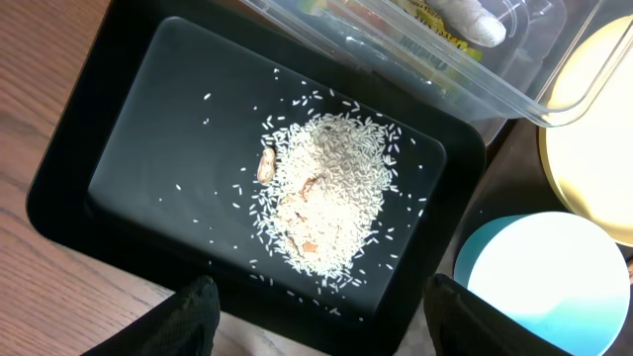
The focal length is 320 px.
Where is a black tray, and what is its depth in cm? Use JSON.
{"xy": [91, 225], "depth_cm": 24.1}
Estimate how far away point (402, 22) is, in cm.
15.5
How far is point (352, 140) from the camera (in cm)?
25.3
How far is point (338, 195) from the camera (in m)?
0.248
